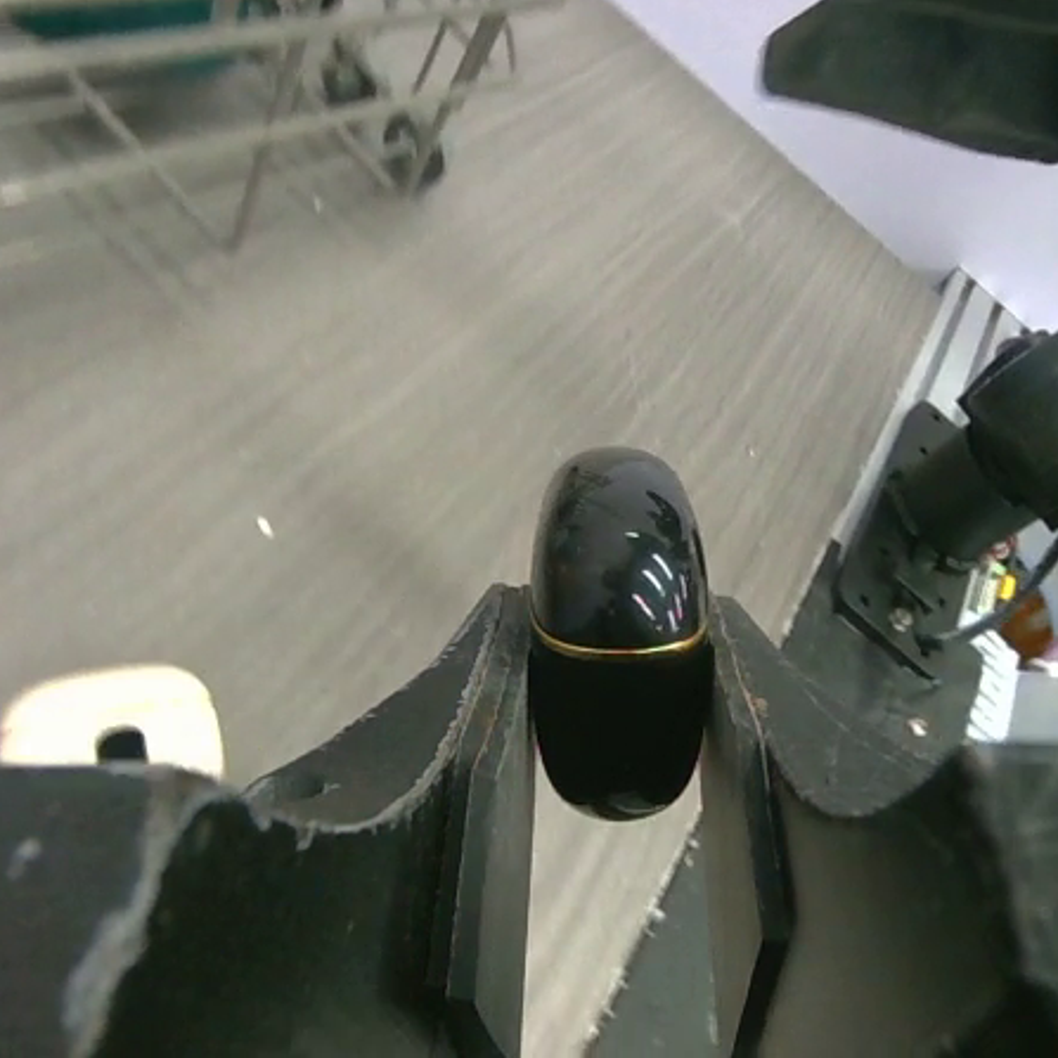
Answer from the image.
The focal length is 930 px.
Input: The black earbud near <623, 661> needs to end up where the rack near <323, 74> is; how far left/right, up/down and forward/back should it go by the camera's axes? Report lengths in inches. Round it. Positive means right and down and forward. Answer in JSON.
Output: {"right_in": -6, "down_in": -9, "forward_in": 13}
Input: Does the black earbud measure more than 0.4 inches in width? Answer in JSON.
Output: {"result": true}
